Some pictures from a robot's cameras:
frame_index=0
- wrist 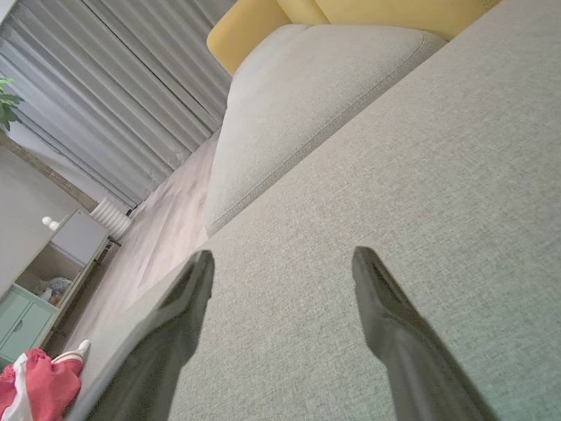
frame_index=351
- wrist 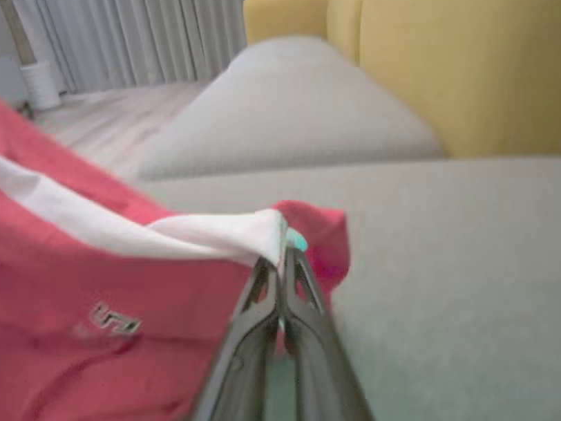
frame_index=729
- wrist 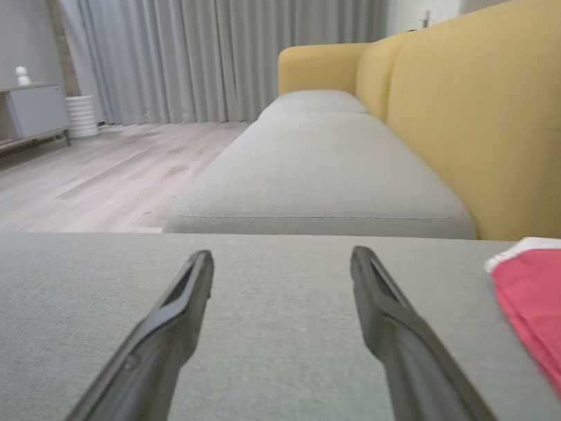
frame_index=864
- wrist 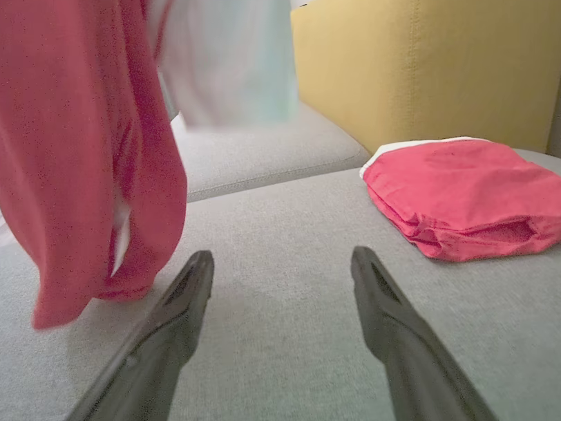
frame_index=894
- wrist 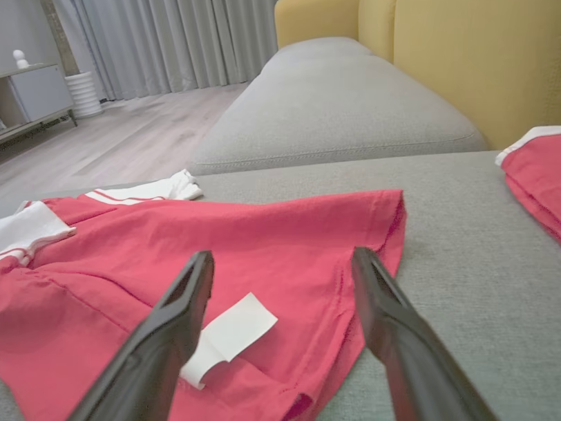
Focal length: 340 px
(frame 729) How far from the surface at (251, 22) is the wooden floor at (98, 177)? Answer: 2.317 m
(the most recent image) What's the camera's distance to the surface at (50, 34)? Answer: 3.102 m
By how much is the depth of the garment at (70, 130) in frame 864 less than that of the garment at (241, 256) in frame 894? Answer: 0.078 m
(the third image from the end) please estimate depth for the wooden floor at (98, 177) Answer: 2.029 m
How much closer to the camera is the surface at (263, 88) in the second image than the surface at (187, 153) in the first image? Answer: 3.049 m
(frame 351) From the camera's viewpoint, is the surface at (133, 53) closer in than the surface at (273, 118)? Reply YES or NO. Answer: NO
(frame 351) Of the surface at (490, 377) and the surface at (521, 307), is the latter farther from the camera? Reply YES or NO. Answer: YES
